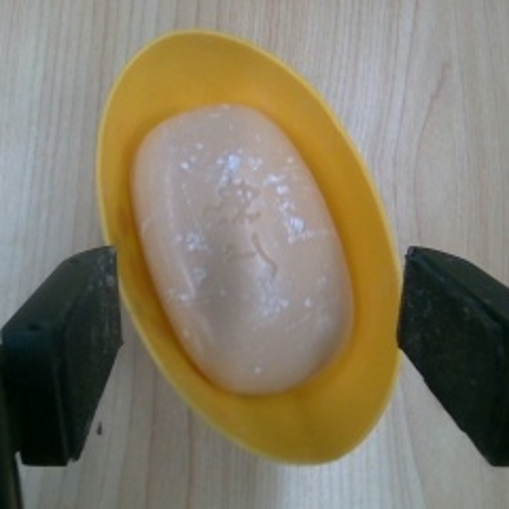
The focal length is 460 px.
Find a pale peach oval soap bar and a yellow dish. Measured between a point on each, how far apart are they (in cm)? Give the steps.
Pale peach oval soap bar: pixel (238, 234), depth: about 13.1 cm
Yellow dish: pixel (304, 425), depth: about 12.8 cm
Offset in the image plane: about 5.6 cm
Depth offset = 13.1 - 12.8 = 0.3 cm
Straight-line distance = sqrt(offset in the image plane^2 + depth offset^2) = sqrt(5.6^2 + 0.3^2) = 5.6 cm
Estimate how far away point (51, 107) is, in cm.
19.6
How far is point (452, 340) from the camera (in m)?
0.081
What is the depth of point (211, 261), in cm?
13.1
